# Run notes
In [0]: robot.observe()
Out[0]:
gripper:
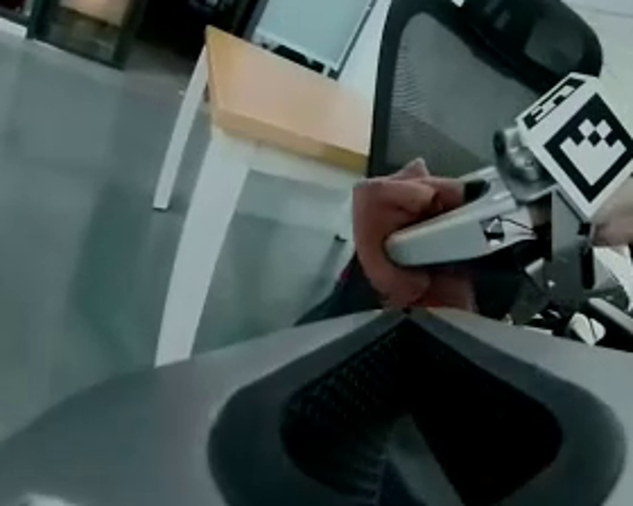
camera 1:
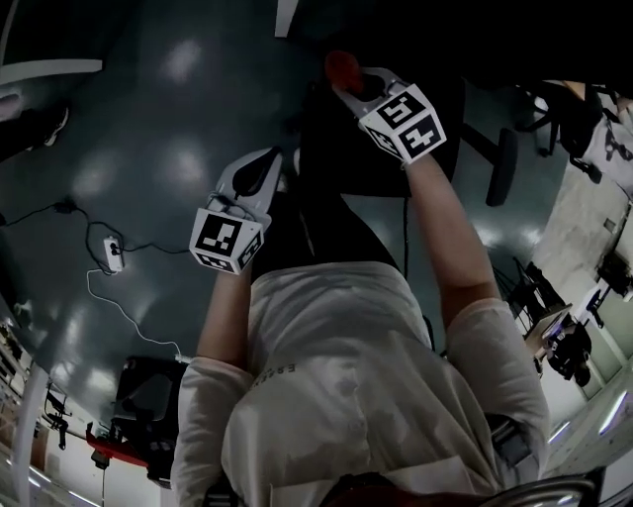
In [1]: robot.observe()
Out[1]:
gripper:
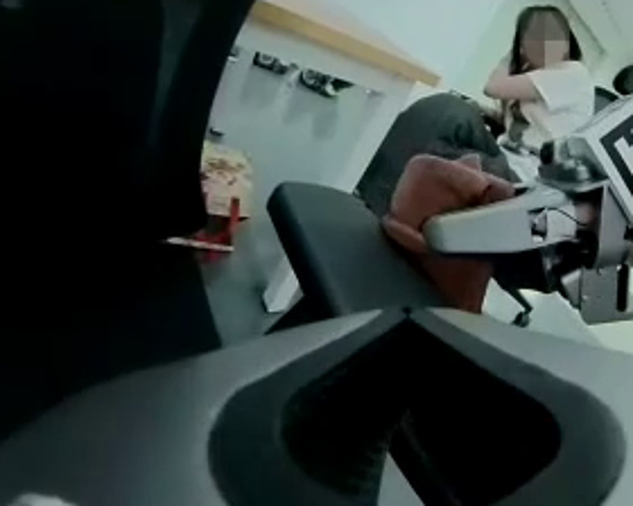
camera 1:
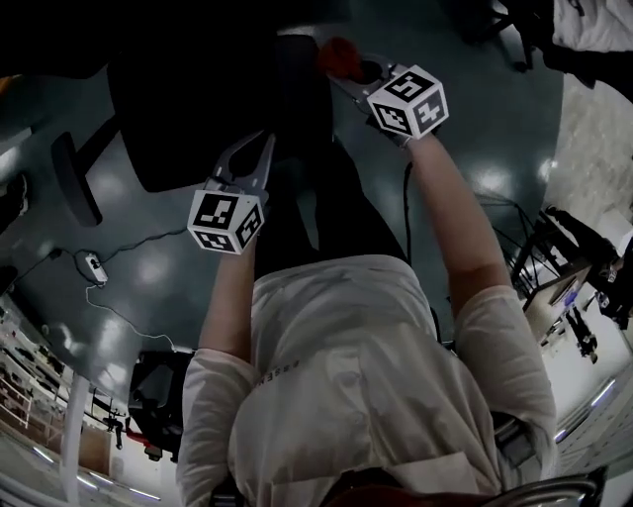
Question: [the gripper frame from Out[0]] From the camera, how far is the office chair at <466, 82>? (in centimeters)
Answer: 39.2

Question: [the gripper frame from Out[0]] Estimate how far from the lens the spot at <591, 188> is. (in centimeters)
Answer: 16.2

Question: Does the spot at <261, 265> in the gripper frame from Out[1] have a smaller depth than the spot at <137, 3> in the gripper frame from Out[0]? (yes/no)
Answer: Yes.

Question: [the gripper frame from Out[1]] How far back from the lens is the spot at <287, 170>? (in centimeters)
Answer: 155.4

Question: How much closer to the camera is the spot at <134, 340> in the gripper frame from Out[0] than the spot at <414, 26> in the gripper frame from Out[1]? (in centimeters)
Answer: 171.2

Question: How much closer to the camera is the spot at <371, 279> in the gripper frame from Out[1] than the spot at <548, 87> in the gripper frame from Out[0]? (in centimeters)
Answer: 21.5

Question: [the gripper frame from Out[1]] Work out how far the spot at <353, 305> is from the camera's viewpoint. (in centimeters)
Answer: 20.5

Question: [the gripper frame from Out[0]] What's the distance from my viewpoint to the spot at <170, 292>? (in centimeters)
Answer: 54.2

